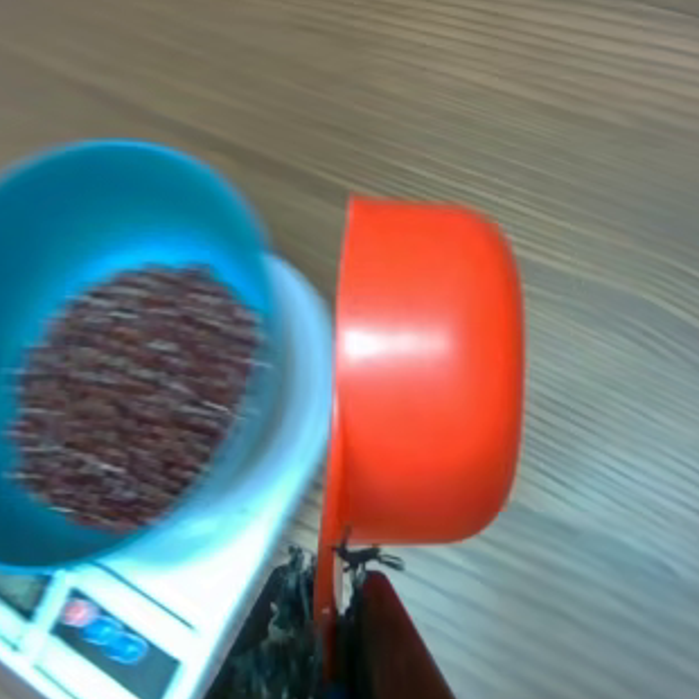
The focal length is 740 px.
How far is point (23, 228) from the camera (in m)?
0.319
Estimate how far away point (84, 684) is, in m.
0.318
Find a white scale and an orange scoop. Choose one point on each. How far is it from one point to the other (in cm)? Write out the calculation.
White scale: pixel (111, 632), depth: about 31.8 cm
Orange scoop: pixel (427, 305), depth: about 11.0 cm
Gap in the image plane: about 17.6 cm
Depth gap = 31.8 - 11.0 = 20.8 cm
Distance = sqrt(gap in the image plane^2 + depth gap^2) = sqrt(17.6^2 + 20.8^2) = 27.2 cm
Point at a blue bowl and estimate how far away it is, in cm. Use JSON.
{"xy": [107, 206], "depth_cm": 32.2}
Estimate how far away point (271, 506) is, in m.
0.316
